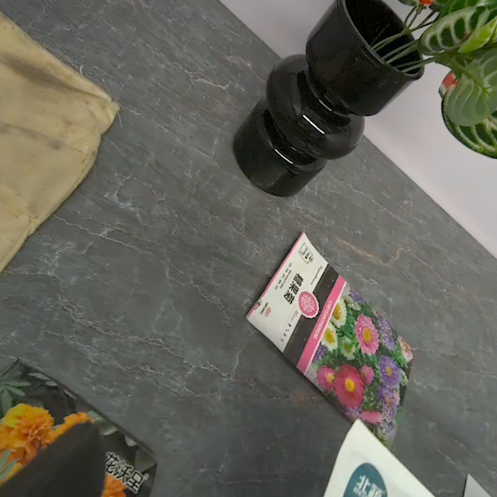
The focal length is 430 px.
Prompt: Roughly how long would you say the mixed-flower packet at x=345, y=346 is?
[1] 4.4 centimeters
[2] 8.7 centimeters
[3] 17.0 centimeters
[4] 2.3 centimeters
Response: [3] 17.0 centimeters

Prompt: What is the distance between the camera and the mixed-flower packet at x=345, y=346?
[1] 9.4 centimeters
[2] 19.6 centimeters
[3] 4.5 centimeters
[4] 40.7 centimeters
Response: [4] 40.7 centimeters

